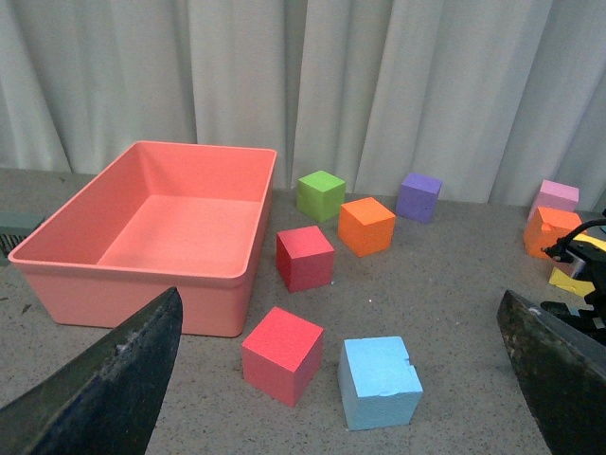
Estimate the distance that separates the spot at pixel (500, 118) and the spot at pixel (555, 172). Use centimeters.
I'd say 15.6 cm.
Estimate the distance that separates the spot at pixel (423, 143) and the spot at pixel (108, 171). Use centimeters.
I'd say 53.3 cm.
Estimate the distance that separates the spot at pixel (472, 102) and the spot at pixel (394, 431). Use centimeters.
I'd say 53.8 cm.
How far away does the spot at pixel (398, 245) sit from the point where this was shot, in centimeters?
It's 61.2 cm away.
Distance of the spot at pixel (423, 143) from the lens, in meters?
The spot at pixel (423, 143) sits about 0.695 m away.
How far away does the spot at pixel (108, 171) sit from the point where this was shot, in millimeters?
Its depth is about 549 mm.
